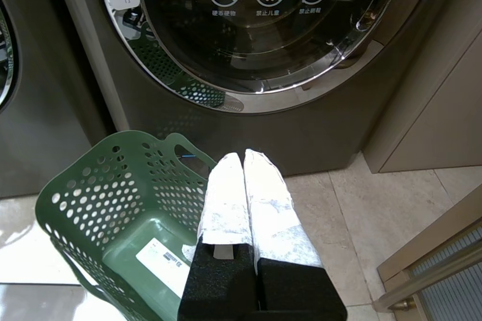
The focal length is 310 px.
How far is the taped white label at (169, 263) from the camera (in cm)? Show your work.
Real size: about 6.8 cm
Opposite edges: (157, 277), (176, 256)
Size in the image = sqrt((176 - 157)^2 + (277 - 256)^2) = 28 px
Depth = focal length * real size / size in the image = 310 * 6.8 / 28 = 75.3 cm
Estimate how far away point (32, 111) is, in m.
0.652
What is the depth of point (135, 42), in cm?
52.9
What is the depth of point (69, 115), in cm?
67.6
